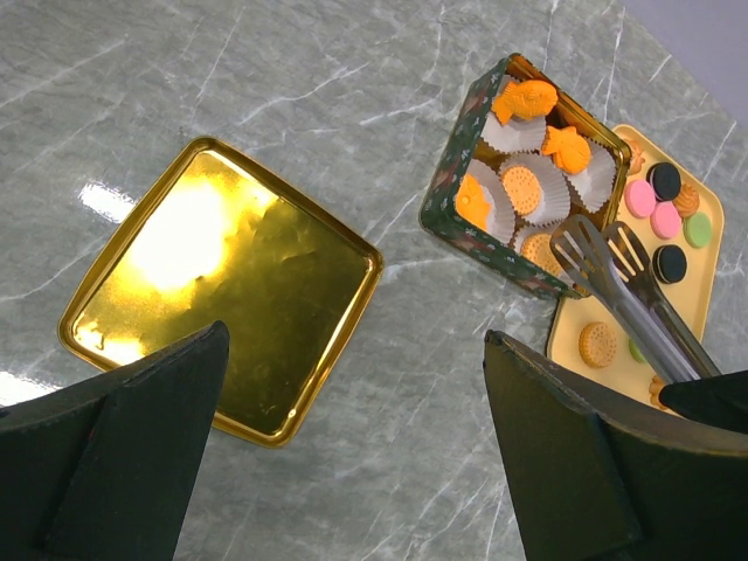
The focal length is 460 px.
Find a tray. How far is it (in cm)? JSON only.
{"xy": [222, 242], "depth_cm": 33.9}
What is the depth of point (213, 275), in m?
0.34
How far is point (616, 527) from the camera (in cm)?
6.9
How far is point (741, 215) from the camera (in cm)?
61.7
